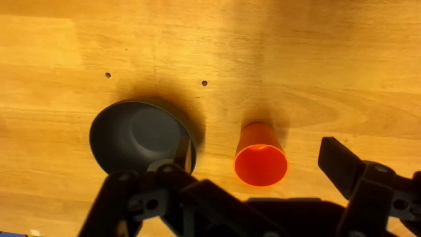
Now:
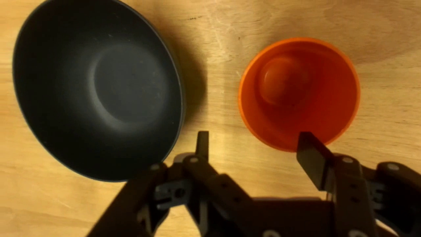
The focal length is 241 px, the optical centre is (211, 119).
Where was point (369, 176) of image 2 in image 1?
on the gripper
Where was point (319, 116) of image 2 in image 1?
[267, 162]
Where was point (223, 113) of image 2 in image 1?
[214, 147]
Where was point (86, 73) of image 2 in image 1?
[126, 123]
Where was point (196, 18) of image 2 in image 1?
[200, 97]
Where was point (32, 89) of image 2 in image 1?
[98, 141]
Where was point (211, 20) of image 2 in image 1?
[209, 99]
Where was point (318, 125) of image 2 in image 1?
[266, 168]
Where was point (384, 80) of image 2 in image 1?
[303, 136]
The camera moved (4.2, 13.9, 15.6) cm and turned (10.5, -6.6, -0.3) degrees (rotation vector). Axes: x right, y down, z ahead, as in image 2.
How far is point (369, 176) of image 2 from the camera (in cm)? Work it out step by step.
Same point in image 1: it moves with the camera, so can't triangulate
Depth ≈ 11.6 cm
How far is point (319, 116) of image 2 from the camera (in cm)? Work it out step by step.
Same point in image 1: (267, 162)
Lens distortion: small
Without the rotation = (267, 162) rotated by (-10.5, 6.6, 0.3) degrees = (301, 213)
Shift in y = 213 - 116 = 97 px
Pixels from centre = 213 - 119 = 94 px
Depth = (focal length * move down - pixels from centre * move ahead) / shift = (241 * 13.9 - 94 * 15.6) / 97 = (3349.9 - 1466.4) / 97 = 1883.5 / 97 = 19.4 cm
